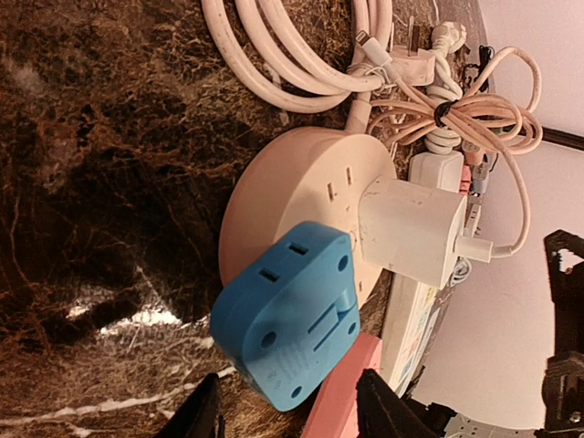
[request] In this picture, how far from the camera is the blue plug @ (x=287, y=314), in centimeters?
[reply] 8.7 centimeters
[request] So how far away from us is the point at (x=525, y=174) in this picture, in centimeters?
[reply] 68.1 centimeters
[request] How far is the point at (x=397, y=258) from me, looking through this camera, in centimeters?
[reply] 13.2 centimeters
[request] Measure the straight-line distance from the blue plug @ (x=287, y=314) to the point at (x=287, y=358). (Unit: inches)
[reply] 0.7 inches
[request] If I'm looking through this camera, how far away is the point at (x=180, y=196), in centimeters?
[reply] 10.2 centimeters
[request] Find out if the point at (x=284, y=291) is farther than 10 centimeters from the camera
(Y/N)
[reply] N
